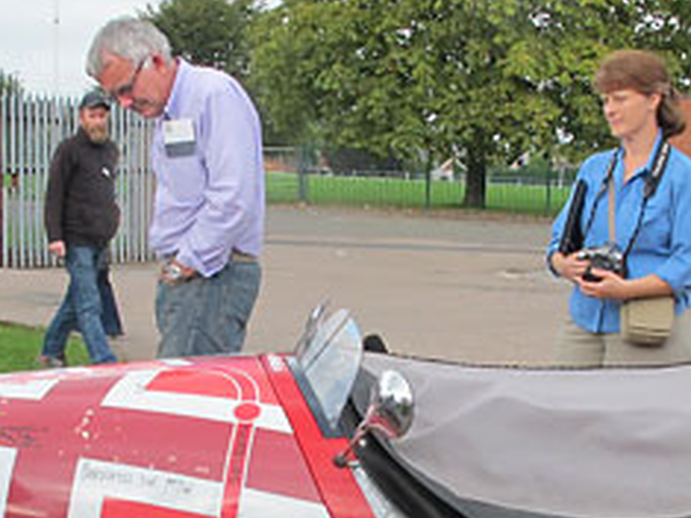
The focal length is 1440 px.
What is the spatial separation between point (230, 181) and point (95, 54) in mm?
643

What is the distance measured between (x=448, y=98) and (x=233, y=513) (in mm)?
37468

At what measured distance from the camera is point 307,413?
10.6 feet

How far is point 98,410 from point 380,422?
2.16 feet

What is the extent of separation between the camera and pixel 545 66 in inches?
1552

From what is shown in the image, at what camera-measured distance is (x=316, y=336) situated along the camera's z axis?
3568mm

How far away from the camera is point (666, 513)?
315cm

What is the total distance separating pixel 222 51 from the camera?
233ft

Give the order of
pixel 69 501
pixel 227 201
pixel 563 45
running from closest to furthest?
pixel 69 501
pixel 227 201
pixel 563 45

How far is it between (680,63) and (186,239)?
136ft

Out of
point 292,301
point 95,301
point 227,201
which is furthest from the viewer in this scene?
point 292,301

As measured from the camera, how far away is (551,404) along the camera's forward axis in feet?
11.2

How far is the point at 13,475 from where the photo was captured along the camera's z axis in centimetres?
308

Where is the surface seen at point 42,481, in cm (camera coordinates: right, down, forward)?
(-66, 48, 307)

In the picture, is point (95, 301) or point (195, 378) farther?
point (95, 301)

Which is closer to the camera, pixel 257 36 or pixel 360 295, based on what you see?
pixel 360 295

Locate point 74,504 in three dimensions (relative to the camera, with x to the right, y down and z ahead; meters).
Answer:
(-0.58, 0.52, 3.04)

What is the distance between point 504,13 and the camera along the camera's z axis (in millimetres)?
39143

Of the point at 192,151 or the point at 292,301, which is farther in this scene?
the point at 292,301

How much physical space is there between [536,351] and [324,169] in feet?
99.9

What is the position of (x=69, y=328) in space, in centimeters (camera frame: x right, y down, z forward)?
(-181, 45, 937)

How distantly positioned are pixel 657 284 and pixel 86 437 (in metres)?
2.11

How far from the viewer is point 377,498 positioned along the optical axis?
3.06m
